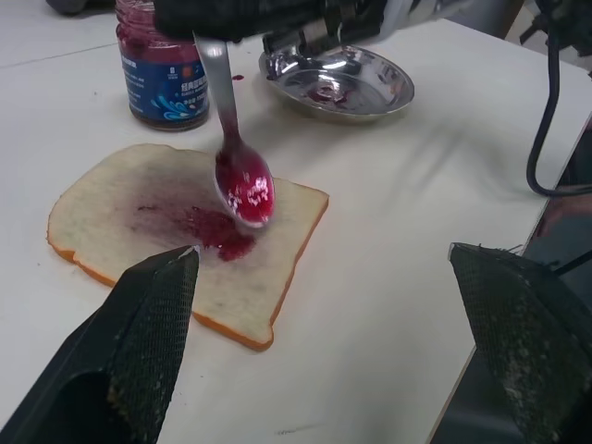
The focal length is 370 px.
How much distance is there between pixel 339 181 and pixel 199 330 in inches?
5.65

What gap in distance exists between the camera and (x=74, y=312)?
0.541ft

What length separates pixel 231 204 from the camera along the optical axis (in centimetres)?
17.4

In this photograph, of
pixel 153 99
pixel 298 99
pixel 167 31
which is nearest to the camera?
pixel 167 31

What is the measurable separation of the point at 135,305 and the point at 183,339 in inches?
1.08

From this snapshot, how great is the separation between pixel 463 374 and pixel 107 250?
18.3 cm

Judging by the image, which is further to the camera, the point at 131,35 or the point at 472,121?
the point at 472,121

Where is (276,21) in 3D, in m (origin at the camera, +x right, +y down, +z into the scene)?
(-0.008, -0.087, 0.153)

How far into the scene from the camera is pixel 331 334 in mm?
178

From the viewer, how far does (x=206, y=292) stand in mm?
172

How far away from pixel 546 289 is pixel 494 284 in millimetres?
13

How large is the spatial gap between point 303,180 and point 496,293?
185 mm

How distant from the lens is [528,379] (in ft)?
0.23

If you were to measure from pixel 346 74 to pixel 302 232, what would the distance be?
0.23 m

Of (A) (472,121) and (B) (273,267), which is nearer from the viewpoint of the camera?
(B) (273,267)

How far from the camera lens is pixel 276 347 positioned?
0.554 ft

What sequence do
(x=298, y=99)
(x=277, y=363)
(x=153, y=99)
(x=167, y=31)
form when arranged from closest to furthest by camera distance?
(x=167, y=31), (x=277, y=363), (x=153, y=99), (x=298, y=99)

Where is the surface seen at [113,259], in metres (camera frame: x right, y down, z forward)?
(-0.088, 0.015, 0.175)

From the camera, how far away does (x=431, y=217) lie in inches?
9.80

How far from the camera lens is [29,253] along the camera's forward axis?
18.2 centimetres

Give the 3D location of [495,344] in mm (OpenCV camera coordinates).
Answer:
(44, 26, 79)

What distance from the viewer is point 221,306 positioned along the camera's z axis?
168mm

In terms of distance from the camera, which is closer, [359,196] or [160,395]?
[160,395]
